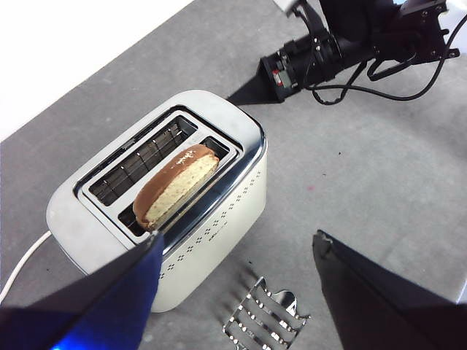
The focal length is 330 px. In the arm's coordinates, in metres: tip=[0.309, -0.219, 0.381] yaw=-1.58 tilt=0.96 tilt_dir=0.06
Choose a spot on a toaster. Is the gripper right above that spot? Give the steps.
Toaster: pixel (91, 220)
Going straight down, the gripper lands: below the image
Error right in the image ~ -0.173 m
Error up in the image ~ 0.107 m
Image right, in the arm's axes = (cos(yaw), sin(yaw)) = (cos(-1.58), sin(-1.58)) = (-0.009, -1.000)
Image up, in the arm's axes = (-sin(yaw), cos(yaw)) = (1.000, -0.009)
Move = error right * image right + error up * image up = -0.173 * (-0.009, -1.000) + 0.107 * (1.000, -0.009) = (0.109, 0.172) m
New position = tip + move = (0.309, -0.219) + (0.109, 0.172) = (0.418, -0.047) m
Distance to move = sqrt(0.109**2 + 0.172**2) = 0.204 m
Lined up (within 0.02 m)? 0.204 >= 0.02, so no
